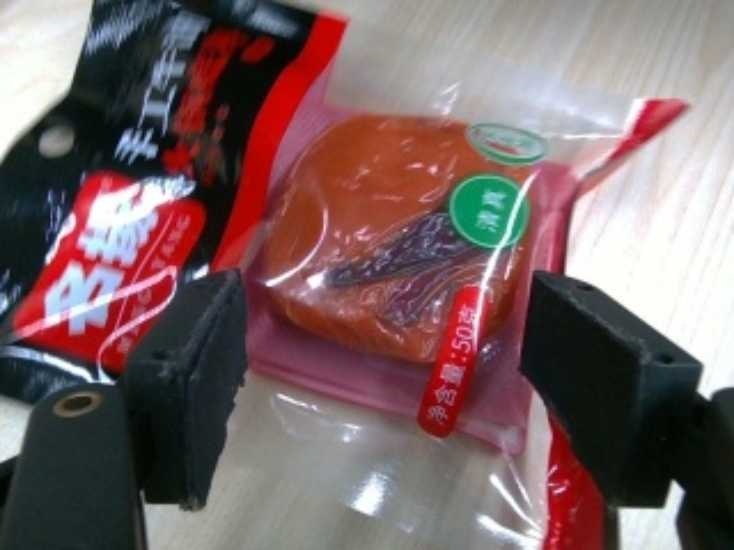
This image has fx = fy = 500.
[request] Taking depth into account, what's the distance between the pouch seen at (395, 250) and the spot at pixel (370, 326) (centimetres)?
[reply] about 1.7 cm
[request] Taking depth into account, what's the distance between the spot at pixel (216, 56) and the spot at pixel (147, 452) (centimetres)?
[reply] about 10.2 cm
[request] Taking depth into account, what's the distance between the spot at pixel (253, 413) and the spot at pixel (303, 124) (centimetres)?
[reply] about 7.0 cm
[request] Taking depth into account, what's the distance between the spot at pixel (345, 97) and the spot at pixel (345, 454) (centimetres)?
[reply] about 9.8 cm
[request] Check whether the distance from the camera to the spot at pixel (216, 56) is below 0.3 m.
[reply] yep
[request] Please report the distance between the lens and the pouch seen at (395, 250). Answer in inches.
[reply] about 4.1 in
